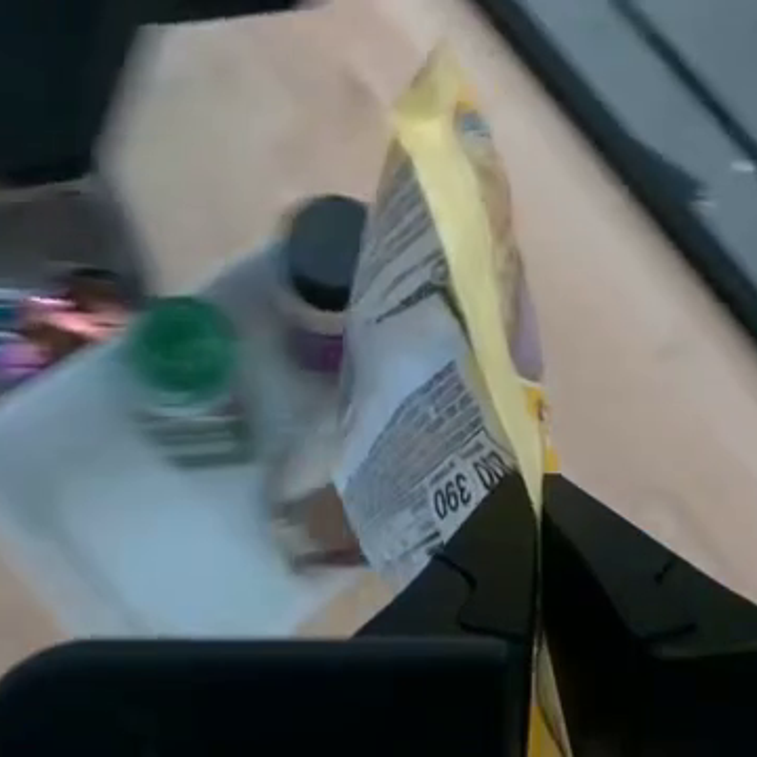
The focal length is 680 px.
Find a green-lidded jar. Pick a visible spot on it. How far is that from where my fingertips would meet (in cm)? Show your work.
Where the fingertips would meet: at (529, 499), depth ≈ 10.9 cm
Green-lidded jar: at (181, 350), depth ≈ 25.1 cm
Ahead = object depth − fingertip depth = 25.1 − 10.9 = 14.2 cm
Right of the fingertips ≈ -11.5 cm
Down from the fingertips ≈ -3.1 cm
Straight-line distance = √(ahead² + right² + down²) = √(14.2² + (-11.5)² + (-3.1)²) = 18.5 cm
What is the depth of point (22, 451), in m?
0.285
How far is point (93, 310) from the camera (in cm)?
31.8
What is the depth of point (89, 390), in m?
0.288
